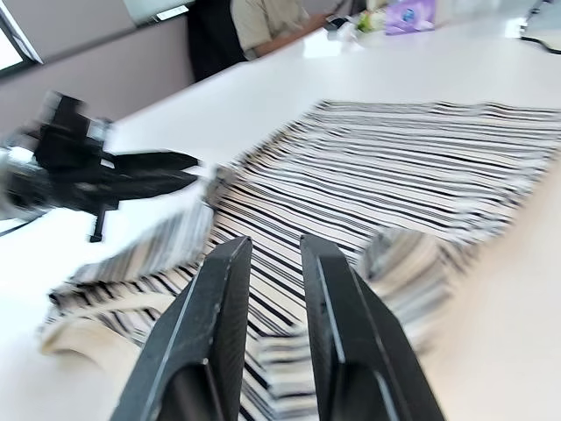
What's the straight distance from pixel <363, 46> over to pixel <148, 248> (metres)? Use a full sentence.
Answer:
In the real scene, pixel <363, 46> and pixel <148, 248> are separated by 0.752 metres, point to point.
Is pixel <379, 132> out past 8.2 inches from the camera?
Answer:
Yes
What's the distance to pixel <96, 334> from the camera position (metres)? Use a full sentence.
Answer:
Pixel <96, 334> appears at a camera distance of 0.225 metres.
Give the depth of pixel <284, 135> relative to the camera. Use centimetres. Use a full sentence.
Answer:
Pixel <284, 135> appears at a camera distance of 44.3 centimetres.
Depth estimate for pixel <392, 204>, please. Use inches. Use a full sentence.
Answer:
Pixel <392, 204> is at a depth of 10.0 inches.
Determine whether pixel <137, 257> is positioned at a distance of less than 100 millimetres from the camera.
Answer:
No
